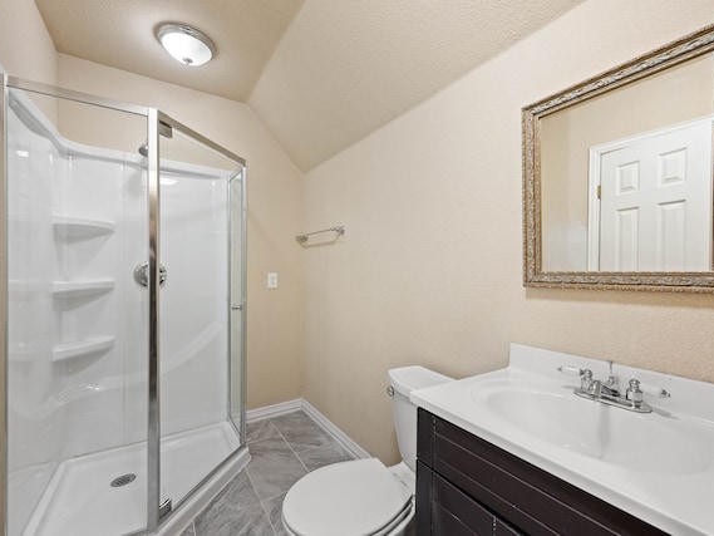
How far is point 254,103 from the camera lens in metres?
2.57

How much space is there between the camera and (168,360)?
2.10 metres

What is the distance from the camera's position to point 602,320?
0.98 m

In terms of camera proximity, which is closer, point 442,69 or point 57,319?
point 442,69

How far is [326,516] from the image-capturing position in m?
1.10

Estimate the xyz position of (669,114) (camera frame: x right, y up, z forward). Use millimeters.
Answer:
(826, 405, 855)

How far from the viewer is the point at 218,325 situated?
2347 millimetres

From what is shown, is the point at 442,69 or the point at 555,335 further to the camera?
the point at 442,69

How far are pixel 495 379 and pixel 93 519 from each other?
72.4 inches

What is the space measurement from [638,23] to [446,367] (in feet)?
4.33

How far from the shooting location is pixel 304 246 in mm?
2880

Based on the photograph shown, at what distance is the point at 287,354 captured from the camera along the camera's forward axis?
9.29 feet

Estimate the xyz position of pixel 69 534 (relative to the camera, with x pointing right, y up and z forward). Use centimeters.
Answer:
(-121, -112, 147)

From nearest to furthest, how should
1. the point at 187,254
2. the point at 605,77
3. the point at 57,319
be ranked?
the point at 605,77 → the point at 57,319 → the point at 187,254

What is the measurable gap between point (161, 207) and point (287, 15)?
116 cm

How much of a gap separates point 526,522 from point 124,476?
6.64ft

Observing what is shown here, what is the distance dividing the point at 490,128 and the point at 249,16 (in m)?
1.36

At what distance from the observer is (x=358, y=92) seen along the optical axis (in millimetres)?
1807

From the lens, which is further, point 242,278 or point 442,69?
point 242,278

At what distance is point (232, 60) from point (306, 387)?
2.40 meters

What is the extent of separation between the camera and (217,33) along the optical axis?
1862 millimetres

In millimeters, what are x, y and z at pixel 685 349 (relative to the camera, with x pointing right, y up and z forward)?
(832, -206, 817)

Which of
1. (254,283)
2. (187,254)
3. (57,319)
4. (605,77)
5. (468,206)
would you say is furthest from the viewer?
(254,283)
